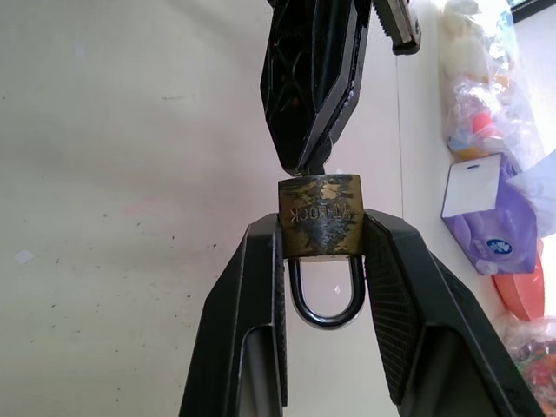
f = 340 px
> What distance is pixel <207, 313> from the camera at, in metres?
0.063 metres from the camera.
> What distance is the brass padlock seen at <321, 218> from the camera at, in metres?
0.093 metres from the camera.
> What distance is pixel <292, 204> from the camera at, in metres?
0.096 metres from the camera.
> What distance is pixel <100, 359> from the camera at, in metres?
0.137 metres from the camera.
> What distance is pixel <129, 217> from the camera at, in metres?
0.156 metres from the camera.
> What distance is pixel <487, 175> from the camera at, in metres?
0.395 metres from the camera.
